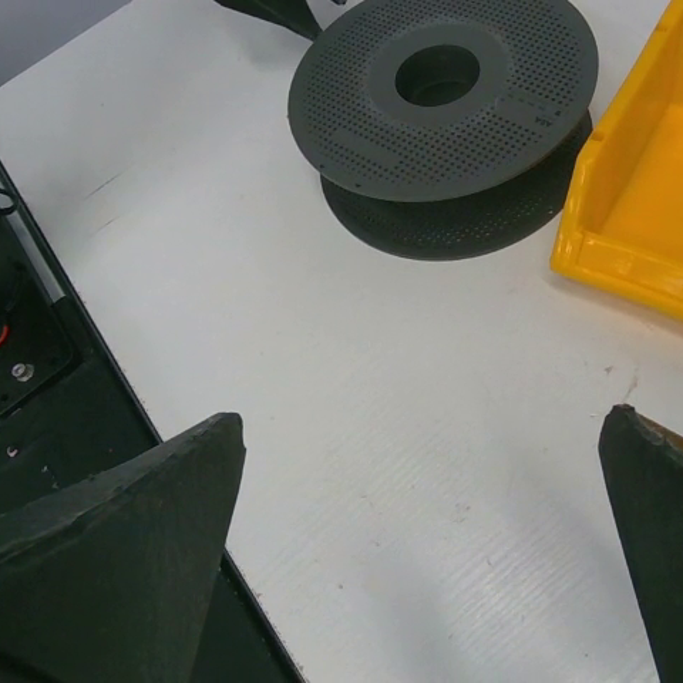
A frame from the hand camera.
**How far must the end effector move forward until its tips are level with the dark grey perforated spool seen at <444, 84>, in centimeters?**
About 32.5cm.

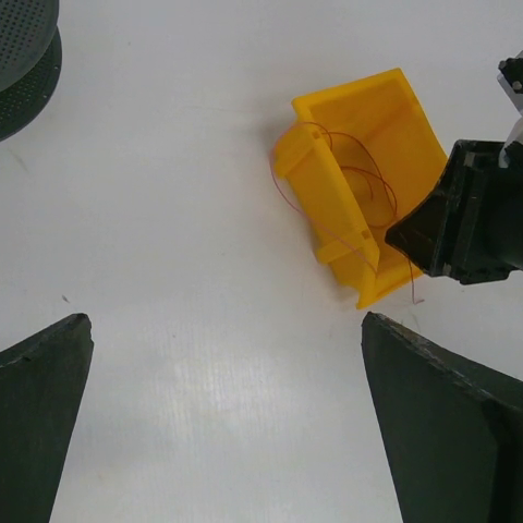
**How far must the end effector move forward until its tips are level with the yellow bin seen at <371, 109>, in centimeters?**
About 32.1cm.

